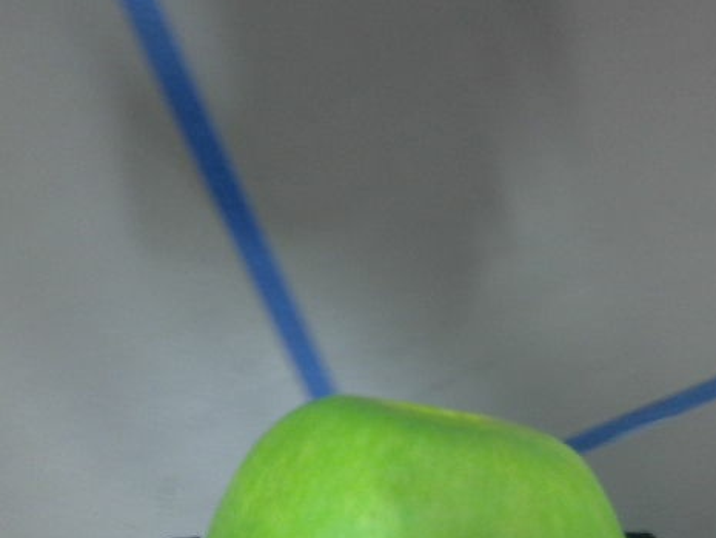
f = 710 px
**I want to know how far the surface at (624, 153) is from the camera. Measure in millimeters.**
around 247 millimetres

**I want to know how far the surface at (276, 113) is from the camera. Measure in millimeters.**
around 228 millimetres

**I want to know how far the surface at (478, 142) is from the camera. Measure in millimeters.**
around 239 millimetres

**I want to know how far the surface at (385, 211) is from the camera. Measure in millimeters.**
around 244 millimetres

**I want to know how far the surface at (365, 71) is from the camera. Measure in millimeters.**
around 227 millimetres

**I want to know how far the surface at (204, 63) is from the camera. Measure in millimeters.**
around 220 millimetres

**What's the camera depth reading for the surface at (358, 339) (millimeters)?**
around 259 millimetres

